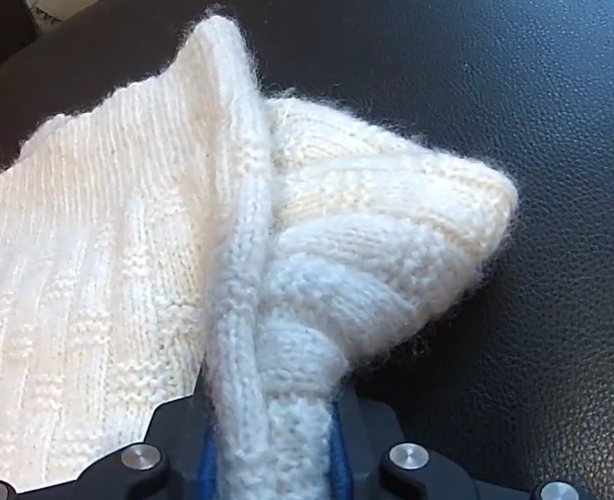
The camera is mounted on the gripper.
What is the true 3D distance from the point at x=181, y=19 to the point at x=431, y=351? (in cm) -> The actual distance between the point at x=181, y=19 and the point at x=431, y=351 is close to 22.8 cm.
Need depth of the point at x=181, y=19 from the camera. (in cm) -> The photo places the point at x=181, y=19 at a depth of 25.8 cm.
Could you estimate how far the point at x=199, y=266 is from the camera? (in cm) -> The point at x=199, y=266 sits 12.8 cm from the camera.
